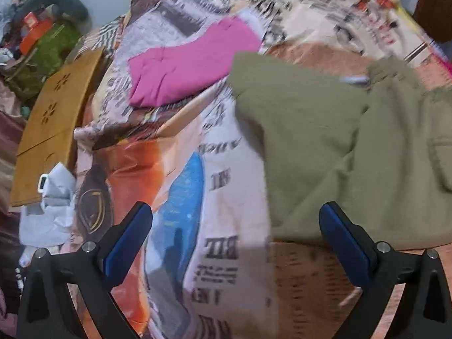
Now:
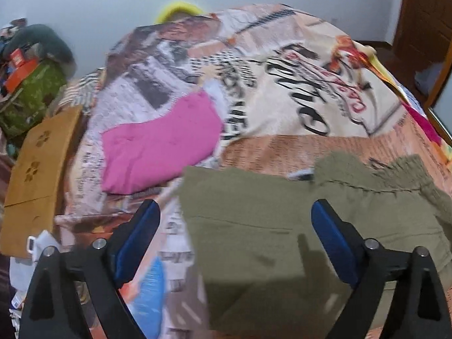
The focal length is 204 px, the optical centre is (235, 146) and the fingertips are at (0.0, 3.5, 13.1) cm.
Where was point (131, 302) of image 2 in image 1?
[156, 213]
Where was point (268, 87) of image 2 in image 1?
[303, 10]
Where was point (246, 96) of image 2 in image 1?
[282, 14]
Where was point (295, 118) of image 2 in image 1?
[332, 34]
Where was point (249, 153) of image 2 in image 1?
[291, 57]
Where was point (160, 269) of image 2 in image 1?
[198, 166]
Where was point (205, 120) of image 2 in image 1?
[242, 36]
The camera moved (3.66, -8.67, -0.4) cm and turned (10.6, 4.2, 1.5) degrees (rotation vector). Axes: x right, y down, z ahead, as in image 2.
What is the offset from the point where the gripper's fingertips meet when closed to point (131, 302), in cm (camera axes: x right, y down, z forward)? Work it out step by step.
Same point in image 1: (156, 213)
Lens distortion: too large to triangulate
Depth by eye ~ 16.1 cm
Right of the camera ~ -12.2 cm
Down from the camera ~ 18.4 cm
Offset = (right, down, depth) - fingertips = (-12.2, 18.4, 16.1) - (0.0, 3.5, 13.1) = (-12.2, 14.9, 3.0) cm
Between the fingers? no
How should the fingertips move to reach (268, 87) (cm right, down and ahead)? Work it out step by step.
Same point in image 1: (303, 10)
Lens distortion: too large to triangulate
Depth by eye ~ 34.7 cm
Right of the camera ~ 6.0 cm
Down from the camera ~ -10.4 cm
Offset = (right, down, depth) - fingertips = (6.0, -10.4, 34.7) - (0.0, 3.5, 13.1) = (6.0, -13.9, 21.6) cm
Between the fingers? no
